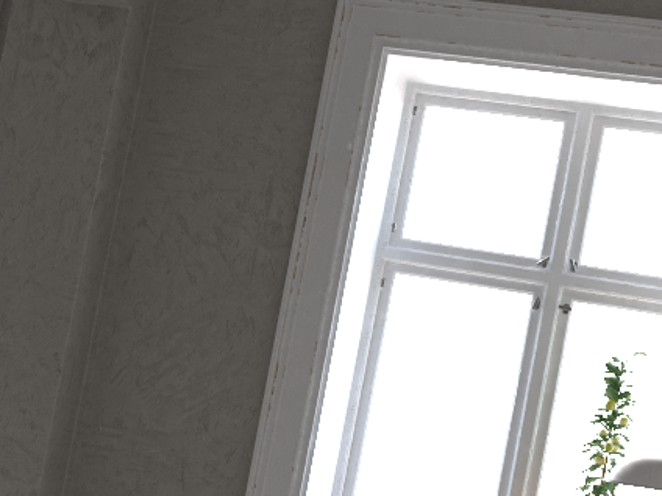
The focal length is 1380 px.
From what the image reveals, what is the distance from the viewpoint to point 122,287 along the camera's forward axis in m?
5.06

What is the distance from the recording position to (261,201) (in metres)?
4.98

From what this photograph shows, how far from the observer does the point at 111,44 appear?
197 inches

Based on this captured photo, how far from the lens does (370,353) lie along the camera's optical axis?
17.1 ft

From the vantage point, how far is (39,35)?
16.6ft

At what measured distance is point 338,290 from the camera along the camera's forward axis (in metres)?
4.84

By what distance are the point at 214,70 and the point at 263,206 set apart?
543mm

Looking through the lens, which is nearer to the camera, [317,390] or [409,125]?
[317,390]

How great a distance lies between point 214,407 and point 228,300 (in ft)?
1.28

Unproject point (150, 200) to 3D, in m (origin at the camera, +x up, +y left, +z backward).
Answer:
(0.17, 0.66, -5.09)

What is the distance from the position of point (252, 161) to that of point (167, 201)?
1.14 ft

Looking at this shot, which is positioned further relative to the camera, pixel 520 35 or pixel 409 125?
pixel 409 125

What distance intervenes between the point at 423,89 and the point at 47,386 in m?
1.78

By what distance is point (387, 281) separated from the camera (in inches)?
206

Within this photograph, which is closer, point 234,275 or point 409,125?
point 234,275

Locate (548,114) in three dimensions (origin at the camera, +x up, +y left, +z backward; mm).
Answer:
(488, -803, -5182)

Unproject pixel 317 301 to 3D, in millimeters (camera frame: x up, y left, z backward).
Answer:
(-190, 47, -4844)

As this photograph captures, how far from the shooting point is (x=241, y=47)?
5091mm

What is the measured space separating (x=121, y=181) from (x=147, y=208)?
145 millimetres

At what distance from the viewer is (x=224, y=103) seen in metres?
5.07

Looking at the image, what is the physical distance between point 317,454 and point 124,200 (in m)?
1.18
